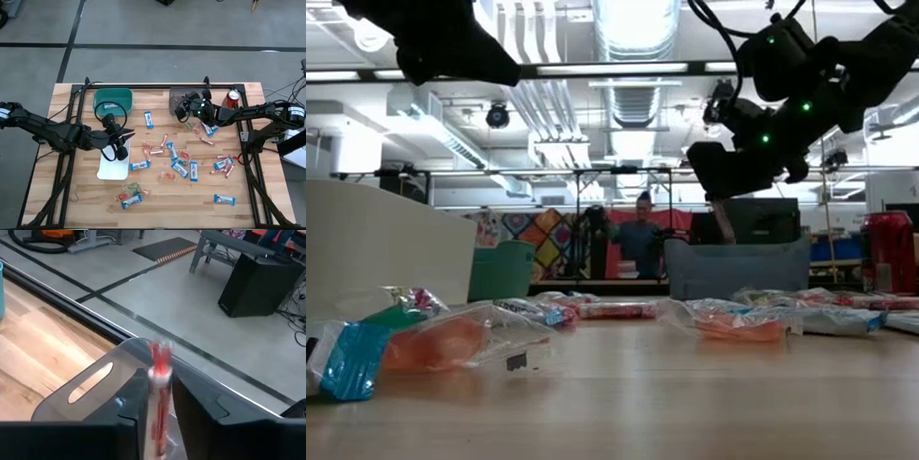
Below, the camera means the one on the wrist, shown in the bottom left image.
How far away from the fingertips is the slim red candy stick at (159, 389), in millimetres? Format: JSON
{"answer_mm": 7}
